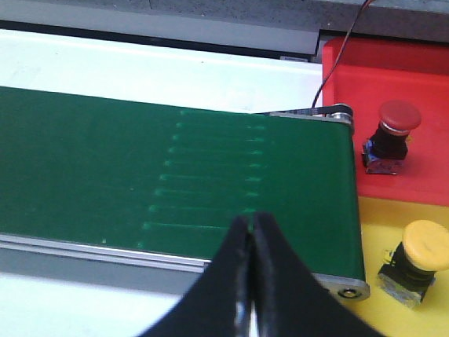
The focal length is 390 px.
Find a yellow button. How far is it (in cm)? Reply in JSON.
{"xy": [432, 248], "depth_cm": 27.0}
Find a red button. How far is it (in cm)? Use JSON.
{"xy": [400, 115], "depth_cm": 35.8}
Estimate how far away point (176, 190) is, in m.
0.303
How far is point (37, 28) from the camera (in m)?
0.563
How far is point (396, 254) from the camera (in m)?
0.302
